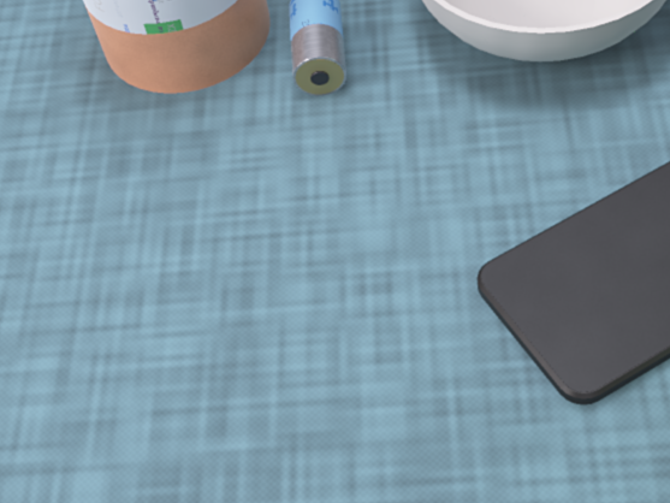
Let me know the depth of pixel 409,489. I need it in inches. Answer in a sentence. The range from the camera to pixel 409,489 is 17.0 inches.
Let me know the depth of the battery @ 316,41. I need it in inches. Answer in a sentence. The range from the camera to the battery @ 316,41 is 21.4 inches.
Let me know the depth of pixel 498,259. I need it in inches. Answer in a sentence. The range from the camera to pixel 498,259 is 18.8 inches.
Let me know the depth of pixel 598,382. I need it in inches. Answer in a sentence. The range from the camera to pixel 598,382 is 17.3 inches.
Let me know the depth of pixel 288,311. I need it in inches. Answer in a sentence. The range from the camera to pixel 288,311 is 19.1 inches.
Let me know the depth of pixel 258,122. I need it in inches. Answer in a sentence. The range from the camera to pixel 258,122 is 21.8 inches.
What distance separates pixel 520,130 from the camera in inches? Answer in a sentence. The distance between the lens and pixel 520,130 is 20.8 inches.
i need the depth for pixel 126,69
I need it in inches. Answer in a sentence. From the viewpoint of this photo, pixel 126,69 is 22.4 inches away.
